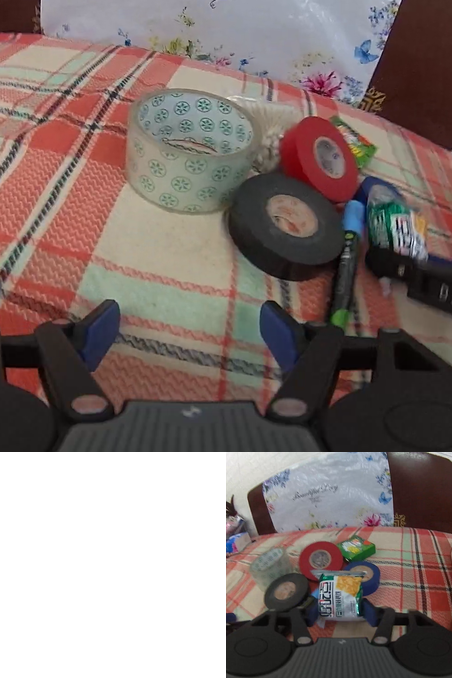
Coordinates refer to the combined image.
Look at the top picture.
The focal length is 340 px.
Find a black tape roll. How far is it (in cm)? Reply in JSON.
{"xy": [287, 224], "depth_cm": 19.8}
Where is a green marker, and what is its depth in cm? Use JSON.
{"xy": [346, 272], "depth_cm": 18.7}
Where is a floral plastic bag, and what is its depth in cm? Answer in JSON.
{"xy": [221, 8], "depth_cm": 35.3}
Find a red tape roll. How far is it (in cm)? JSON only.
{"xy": [318, 158], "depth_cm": 23.5}
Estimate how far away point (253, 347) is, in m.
0.16
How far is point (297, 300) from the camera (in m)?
0.18
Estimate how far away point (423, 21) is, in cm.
30.6
